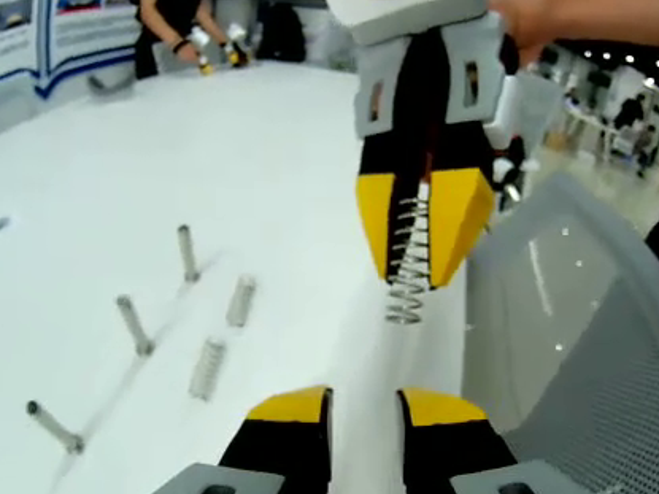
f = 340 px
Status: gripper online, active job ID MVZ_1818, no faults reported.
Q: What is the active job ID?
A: MVZ_1818
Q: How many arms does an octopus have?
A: An octopus has eight arms.
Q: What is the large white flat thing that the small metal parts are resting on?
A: A white table
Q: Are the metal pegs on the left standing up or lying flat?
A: The metal pegs are standing upright.
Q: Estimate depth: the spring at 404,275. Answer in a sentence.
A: Its depth is about 14.3 cm.
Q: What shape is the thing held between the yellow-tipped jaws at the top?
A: It is a coil, wound in a long spiral.
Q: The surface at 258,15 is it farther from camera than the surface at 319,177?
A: Yes.
